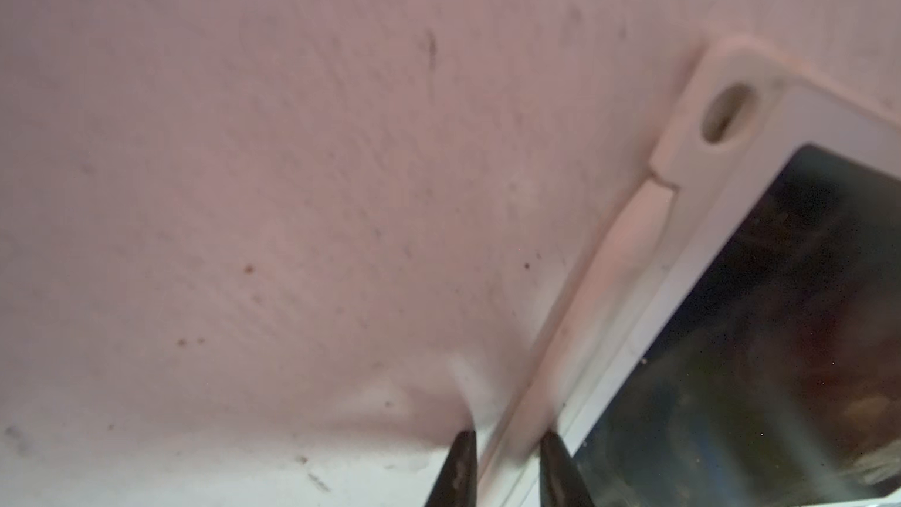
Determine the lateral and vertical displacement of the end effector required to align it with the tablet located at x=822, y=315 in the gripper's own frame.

73 mm to the right; 32 mm up

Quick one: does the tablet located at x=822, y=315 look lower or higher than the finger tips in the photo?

higher

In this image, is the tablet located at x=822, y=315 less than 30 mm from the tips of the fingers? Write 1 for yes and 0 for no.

0

